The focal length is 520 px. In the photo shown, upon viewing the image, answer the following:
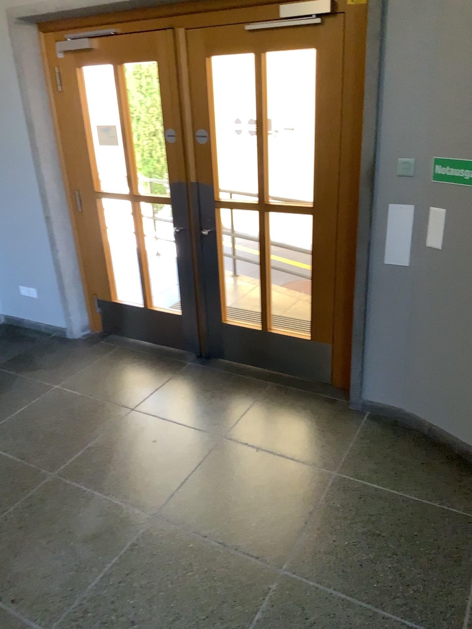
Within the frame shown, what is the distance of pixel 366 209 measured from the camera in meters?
3.00

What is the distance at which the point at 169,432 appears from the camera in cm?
318

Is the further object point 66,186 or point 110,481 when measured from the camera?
point 66,186

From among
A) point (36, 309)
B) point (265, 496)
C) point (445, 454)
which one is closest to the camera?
point (265, 496)

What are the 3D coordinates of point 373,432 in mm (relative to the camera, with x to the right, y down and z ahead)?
(816, 735, 3082)

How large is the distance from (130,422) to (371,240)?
1.83 metres

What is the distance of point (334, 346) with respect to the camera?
11.3ft

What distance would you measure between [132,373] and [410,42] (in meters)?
2.74

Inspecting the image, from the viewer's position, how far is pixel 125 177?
3.82 m

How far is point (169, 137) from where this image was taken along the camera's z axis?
11.5 ft

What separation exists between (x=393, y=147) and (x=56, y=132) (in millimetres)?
2486

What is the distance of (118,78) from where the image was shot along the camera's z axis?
3.53 metres

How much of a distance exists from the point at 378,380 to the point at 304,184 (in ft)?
4.23

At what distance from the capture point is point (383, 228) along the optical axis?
2.84 meters

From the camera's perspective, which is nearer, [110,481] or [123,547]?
[123,547]

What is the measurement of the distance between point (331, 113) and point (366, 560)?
7.45 feet

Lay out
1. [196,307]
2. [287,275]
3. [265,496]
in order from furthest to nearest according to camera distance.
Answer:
1. [196,307]
2. [287,275]
3. [265,496]

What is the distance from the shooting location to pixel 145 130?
357cm

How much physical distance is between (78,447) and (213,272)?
1.48 metres

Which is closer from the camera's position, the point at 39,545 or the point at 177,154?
the point at 39,545

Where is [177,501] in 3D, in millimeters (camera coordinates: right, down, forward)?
(-293, 979, 2648)

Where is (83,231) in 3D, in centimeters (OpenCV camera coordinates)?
(-122, -62, 422)

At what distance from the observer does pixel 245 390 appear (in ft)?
11.8
